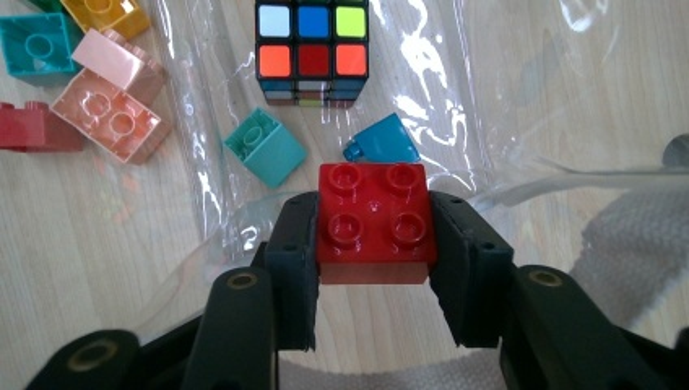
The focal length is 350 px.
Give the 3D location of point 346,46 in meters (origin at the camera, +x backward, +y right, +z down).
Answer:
(-0.173, 0.001, -0.073)

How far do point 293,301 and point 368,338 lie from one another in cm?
18.6

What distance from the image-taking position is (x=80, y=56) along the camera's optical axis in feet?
0.593

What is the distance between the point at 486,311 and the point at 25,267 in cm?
25.9

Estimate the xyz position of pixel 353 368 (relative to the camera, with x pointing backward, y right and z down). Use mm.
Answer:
(-239, 6, 117)

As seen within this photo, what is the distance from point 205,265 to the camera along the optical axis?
0.733 ft

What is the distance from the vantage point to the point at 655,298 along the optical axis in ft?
0.237

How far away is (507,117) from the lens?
0.816 feet

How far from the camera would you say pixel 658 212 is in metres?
0.083

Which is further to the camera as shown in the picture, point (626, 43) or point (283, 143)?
point (626, 43)

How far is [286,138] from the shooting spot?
20.4 centimetres

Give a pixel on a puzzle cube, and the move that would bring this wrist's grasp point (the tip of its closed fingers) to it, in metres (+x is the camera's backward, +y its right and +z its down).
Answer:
(312, 49), offset (-0.059, -0.024, -0.077)

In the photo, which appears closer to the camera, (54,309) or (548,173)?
(54,309)

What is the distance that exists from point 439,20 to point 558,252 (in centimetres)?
18.6

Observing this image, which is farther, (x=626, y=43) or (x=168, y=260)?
(x=626, y=43)

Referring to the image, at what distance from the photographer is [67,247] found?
212 mm

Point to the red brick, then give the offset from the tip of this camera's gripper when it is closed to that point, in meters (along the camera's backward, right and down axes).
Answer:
(374, 221), offset (0.018, -0.001, 0.001)

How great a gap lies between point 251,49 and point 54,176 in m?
0.141

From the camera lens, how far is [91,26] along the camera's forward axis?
0.193 m
